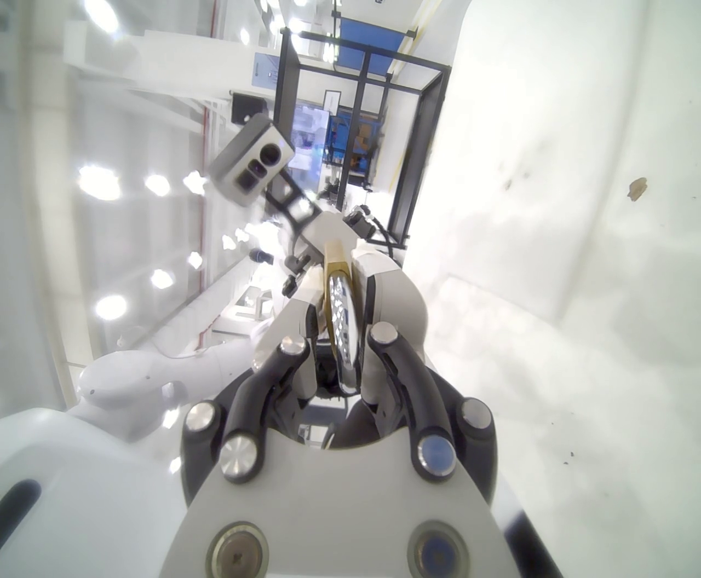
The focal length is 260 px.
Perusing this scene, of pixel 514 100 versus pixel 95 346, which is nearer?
pixel 514 100

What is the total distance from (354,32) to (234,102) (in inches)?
74.94

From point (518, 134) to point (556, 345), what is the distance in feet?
0.720

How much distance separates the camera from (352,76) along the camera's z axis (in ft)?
4.328

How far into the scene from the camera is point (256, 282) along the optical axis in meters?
5.913

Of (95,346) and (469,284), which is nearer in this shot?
(469,284)

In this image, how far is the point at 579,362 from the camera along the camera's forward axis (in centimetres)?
17.6

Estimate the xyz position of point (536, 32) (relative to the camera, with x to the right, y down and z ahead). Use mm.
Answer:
(197, -259, 255)

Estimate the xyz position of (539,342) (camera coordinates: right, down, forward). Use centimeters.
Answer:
(15.6, 5.4, 21.2)

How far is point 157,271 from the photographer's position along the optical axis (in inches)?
178.74

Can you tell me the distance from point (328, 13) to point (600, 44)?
4.911m

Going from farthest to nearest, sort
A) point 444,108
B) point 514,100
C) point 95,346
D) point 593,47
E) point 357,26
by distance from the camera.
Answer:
1. point 95,346
2. point 357,26
3. point 444,108
4. point 514,100
5. point 593,47

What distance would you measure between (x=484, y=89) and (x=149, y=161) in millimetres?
5166

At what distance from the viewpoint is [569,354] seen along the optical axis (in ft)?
0.604

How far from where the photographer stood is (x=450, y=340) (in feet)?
1.157

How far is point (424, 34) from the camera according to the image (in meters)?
2.774

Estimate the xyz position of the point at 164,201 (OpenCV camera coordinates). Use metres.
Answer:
(-3.184, -1.306, 4.379)

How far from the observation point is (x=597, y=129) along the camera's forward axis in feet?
0.600

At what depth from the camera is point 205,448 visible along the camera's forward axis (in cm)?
6.3

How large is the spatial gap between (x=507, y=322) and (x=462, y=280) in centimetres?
10.1

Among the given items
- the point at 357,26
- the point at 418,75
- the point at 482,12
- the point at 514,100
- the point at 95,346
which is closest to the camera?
the point at 514,100

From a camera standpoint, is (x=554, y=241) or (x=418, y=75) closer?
(x=554, y=241)

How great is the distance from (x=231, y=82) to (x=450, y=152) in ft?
14.876
